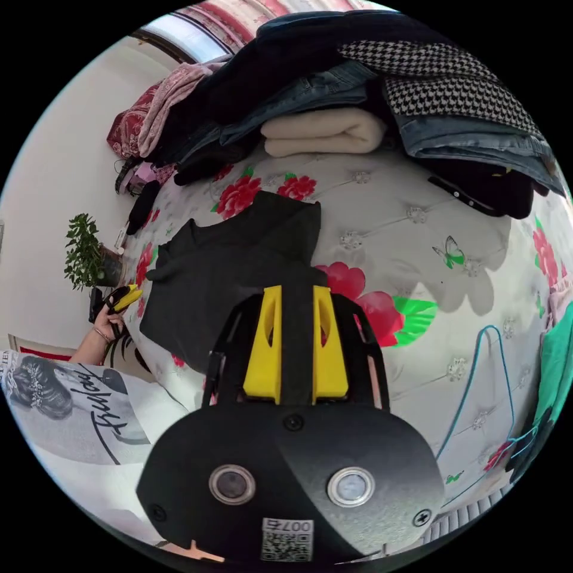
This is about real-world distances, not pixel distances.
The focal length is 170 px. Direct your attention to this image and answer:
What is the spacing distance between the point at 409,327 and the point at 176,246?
53.8 centimetres

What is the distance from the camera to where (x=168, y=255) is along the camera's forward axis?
0.400 metres

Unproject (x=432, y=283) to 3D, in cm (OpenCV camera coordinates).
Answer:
(18.2, -1.0, 16.5)

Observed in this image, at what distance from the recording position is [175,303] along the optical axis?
351 mm

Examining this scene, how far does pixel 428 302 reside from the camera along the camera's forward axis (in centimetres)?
16.3

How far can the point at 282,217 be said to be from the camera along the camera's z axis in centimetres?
26.8

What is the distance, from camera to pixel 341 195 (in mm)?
242

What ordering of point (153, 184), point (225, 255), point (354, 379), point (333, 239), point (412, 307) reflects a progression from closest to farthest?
point (354, 379) < point (412, 307) < point (333, 239) < point (225, 255) < point (153, 184)

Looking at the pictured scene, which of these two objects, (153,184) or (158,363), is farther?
(153,184)

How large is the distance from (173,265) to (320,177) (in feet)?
1.282

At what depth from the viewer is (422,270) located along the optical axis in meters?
0.173

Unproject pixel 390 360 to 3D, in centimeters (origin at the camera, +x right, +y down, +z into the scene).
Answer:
(12.2, 8.2, 16.8)

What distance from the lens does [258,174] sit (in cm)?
33.8

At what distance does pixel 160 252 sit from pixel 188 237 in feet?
0.428

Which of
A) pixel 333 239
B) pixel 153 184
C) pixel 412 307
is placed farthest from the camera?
pixel 153 184

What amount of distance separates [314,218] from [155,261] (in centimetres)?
55.0

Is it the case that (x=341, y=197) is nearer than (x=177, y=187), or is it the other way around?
(x=341, y=197)

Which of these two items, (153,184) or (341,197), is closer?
(341,197)

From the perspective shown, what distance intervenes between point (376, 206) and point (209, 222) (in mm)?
367

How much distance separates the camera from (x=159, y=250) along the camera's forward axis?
0.413 meters

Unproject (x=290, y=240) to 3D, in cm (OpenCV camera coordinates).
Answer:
(0.4, -7.5, 23.9)

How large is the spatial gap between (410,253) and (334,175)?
0.628 ft

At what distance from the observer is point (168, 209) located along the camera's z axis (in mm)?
526
